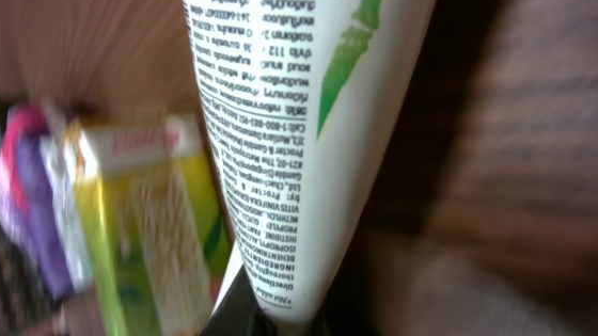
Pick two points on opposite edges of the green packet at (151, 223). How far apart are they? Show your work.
Physical size ≈ 5.6 cm
Endpoints: (87, 239), (219, 208)
Size in pixels = sqrt((219 - 87)^2 + (239 - 208)^2) = 136 px
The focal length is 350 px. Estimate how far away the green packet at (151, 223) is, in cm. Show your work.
Distance = focal length * physical size / size in pixels = 350 * 5.6 / 136 = 14.4 cm
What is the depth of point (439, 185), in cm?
9.3
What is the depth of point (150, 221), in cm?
14.4
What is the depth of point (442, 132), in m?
0.090
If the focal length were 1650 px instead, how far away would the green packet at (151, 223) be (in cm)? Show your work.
Distance = focal length * physical size / size in pixels = 1650 * 5.6 / 136 = 67.9 cm
